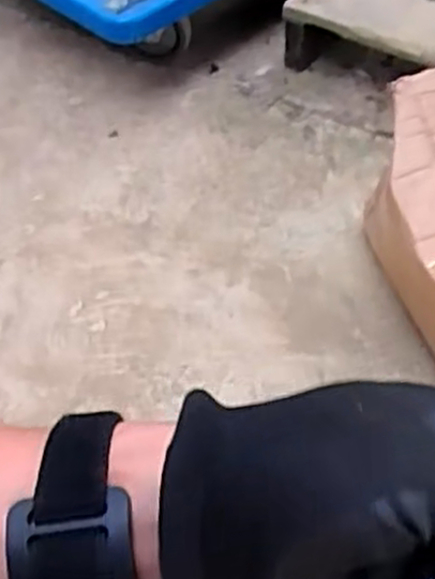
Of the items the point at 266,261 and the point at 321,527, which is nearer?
the point at 321,527

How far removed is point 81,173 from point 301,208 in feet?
1.019

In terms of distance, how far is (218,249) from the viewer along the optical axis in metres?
1.045

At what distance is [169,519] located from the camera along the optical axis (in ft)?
0.754

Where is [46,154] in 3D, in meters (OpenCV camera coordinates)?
(-0.249, -0.199, 1.162)

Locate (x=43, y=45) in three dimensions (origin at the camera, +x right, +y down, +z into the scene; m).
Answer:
(-0.288, -0.406, 1.301)

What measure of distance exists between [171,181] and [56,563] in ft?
2.977

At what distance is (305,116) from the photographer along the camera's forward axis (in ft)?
3.875

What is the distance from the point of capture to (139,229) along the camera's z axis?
1.063 m

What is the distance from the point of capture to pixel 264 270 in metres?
1.014

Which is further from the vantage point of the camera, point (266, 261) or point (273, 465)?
point (266, 261)

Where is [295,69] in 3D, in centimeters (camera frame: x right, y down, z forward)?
(12.3, -35.0, 123.6)

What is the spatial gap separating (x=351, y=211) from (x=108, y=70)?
1.539ft

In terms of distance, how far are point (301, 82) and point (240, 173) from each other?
0.225 meters

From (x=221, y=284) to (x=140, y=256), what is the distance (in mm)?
110

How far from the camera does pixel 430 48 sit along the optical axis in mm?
1122

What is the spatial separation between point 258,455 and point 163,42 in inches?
42.92

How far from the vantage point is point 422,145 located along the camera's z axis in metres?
0.829

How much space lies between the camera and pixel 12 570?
0.236 metres

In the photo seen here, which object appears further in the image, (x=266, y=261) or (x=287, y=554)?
(x=266, y=261)

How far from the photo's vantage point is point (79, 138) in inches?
45.87
